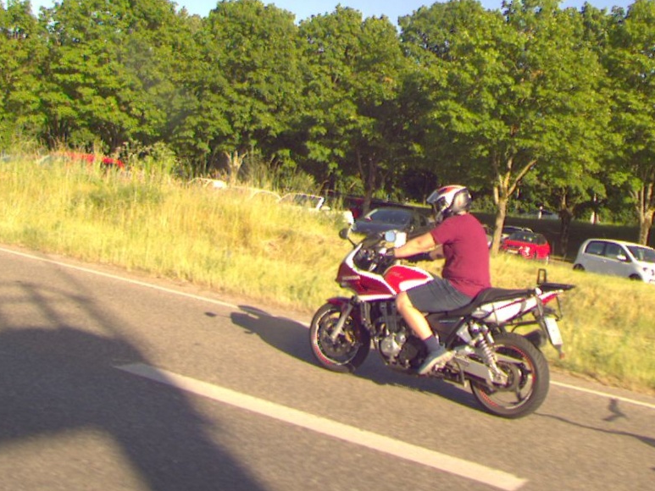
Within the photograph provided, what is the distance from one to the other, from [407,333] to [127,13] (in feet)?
163

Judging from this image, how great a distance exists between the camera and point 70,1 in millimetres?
55611

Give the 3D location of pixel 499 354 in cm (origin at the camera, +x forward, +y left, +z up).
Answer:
(622, -127, -77)

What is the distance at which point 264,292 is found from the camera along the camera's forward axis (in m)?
11.0

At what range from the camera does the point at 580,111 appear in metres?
32.4

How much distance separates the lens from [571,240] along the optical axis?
5980cm

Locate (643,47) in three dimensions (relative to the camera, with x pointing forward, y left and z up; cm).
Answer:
(3712, -1428, 863)

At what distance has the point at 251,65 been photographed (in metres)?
43.8

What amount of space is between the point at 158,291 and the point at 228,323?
1.89 meters

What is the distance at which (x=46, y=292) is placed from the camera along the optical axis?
30.8 ft

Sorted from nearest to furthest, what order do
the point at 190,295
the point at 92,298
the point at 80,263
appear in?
the point at 92,298 → the point at 190,295 → the point at 80,263

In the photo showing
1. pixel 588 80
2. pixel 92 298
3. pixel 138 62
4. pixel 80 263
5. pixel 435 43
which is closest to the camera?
pixel 92 298

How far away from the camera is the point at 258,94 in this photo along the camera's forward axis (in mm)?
43455

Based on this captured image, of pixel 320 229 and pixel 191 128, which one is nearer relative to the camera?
pixel 320 229

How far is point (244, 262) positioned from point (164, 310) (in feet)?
12.9

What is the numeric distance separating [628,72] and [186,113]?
2252cm

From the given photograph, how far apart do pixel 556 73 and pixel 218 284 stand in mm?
27379

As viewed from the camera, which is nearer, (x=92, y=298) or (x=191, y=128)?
(x=92, y=298)

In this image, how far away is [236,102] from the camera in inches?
1716

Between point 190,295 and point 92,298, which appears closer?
point 92,298

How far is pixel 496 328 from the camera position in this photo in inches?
246

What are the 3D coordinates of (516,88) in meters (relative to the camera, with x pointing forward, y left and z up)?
(34.88, -7.98, 6.42)

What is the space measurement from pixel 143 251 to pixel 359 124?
1098 inches
